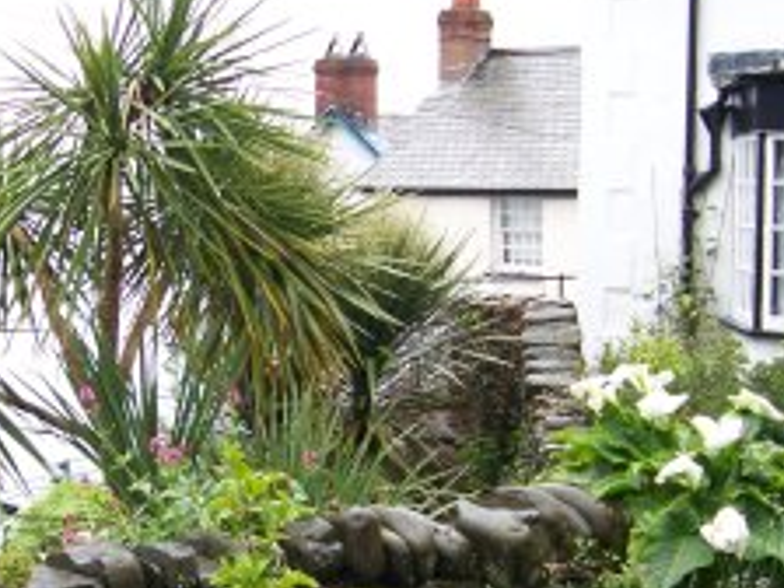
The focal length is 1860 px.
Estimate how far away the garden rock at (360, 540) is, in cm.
678.5
